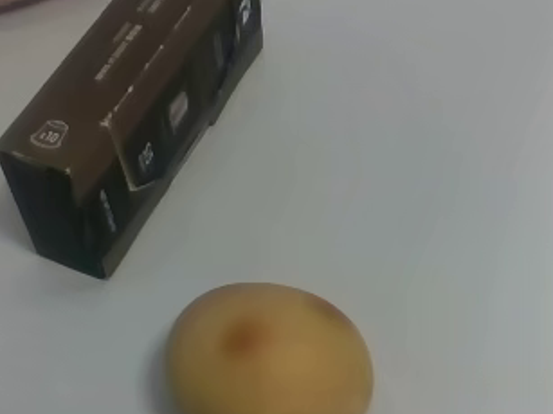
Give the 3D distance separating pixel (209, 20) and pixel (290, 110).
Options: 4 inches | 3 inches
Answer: 3 inches
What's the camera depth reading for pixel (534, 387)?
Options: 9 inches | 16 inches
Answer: 16 inches
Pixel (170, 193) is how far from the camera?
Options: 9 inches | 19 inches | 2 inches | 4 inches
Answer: 19 inches
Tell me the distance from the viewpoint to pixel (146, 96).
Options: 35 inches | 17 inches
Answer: 17 inches
